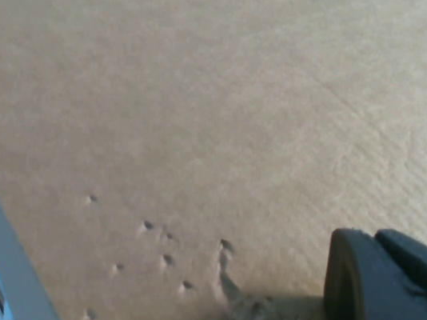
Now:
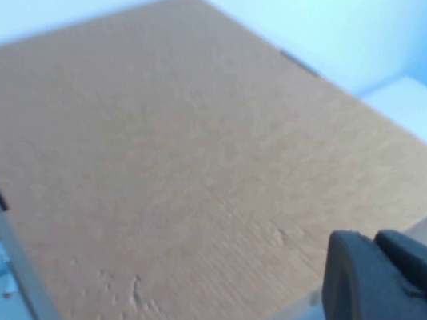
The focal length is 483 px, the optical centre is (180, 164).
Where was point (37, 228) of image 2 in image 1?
[9, 127]
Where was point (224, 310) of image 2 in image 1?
hidden
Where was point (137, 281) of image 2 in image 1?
[225, 250]
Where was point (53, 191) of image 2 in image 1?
[41, 62]
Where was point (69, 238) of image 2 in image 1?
[76, 151]
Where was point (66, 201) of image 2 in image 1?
[67, 82]
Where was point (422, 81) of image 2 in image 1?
out of view
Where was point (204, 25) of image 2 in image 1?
out of view
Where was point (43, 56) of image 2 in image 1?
out of view
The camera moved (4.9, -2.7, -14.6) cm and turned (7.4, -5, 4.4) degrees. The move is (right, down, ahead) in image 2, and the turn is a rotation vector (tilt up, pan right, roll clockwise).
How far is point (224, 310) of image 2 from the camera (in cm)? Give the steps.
Same point in image 1: hidden, so can't triangulate
Depth ≈ 25.5 cm
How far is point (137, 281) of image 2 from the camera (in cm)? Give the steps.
Same point in image 1: (225, 250)
Lens distortion: small
With the camera's turn undone = (225, 250) rotated by (-7.4, 5, -4.4) degrees = (279, 312)
Disparity in x = 279 − 137 = 142 px
Pixels from centre = 279 − 180 = 99 px
Depth = (focal length × move right − pixels from centre × move ahead) / disparity = (483 × 4.9 − 99 × (-14.6)) / 142 = (2366.7 − (-1445.4)) / 142 = 3812.1 / 142 = 26.8 cm
